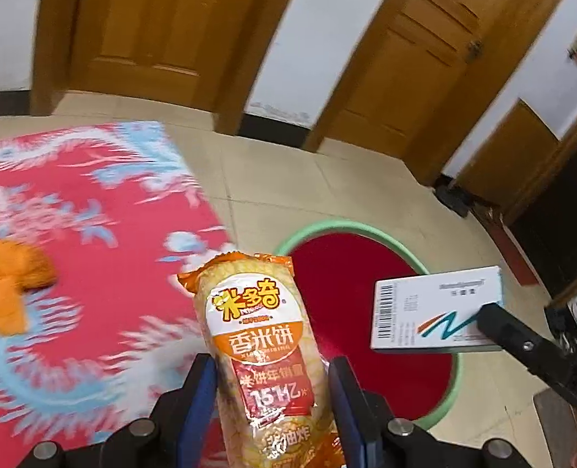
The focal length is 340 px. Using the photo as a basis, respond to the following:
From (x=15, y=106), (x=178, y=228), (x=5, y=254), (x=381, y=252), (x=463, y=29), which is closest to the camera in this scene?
(x=5, y=254)

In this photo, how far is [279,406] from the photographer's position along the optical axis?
98 mm

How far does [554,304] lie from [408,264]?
7.383 feet

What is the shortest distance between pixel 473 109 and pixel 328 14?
1082 mm

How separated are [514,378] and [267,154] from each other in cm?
153.1

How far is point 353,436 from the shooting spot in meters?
0.074

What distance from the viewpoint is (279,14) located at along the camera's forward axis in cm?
115.0

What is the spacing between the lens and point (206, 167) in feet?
4.224

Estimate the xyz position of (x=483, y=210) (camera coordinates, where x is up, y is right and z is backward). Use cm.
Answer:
(21.8, 146.6, -225.5)

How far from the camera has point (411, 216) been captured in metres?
1.704

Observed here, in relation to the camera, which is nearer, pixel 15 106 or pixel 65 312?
pixel 65 312

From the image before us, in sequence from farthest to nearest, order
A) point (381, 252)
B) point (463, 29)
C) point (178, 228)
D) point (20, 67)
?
point (463, 29) → point (20, 67) → point (381, 252) → point (178, 228)

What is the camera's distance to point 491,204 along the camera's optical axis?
7.691 feet

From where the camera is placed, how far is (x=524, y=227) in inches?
90.40

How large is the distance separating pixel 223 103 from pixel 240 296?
150.6cm

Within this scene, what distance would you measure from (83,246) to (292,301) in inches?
7.21

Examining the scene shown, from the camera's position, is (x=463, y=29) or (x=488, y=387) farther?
(x=463, y=29)

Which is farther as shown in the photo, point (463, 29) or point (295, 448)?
point (463, 29)

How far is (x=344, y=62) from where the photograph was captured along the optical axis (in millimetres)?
1382

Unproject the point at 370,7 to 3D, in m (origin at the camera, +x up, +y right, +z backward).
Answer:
(0.983, 0.353, -1.186)

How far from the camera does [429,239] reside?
64.06 inches

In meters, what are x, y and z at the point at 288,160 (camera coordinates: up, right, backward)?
(0.347, 0.000, -1.568)

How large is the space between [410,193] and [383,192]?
0.881 ft
